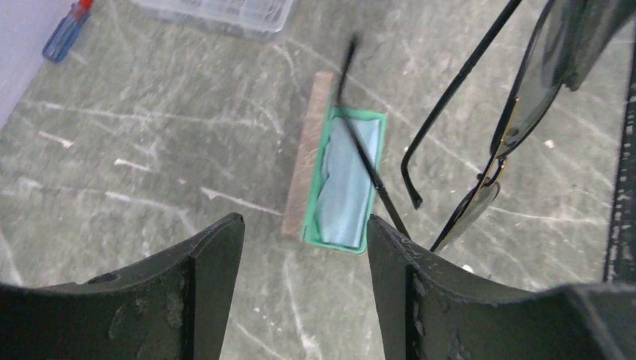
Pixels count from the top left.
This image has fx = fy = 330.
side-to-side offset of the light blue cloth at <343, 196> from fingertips Right 3.3 centimeters.
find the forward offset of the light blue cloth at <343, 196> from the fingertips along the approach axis Around 12.7 centimeters.
